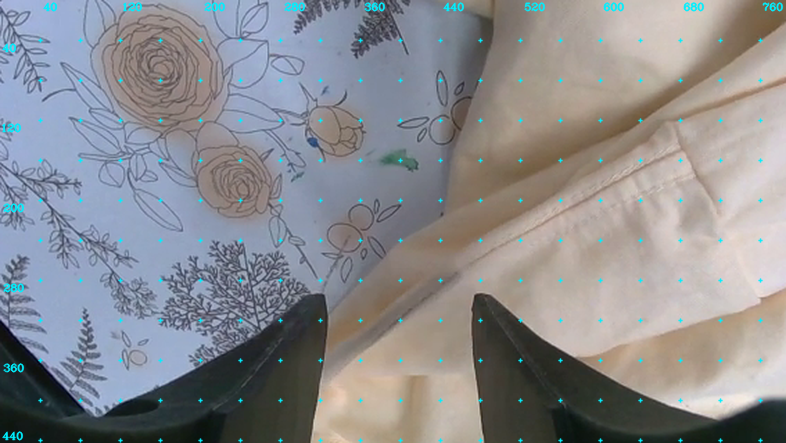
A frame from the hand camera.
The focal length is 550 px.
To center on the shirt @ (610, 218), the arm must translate right.
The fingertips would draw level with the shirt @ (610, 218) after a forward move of 13 mm.
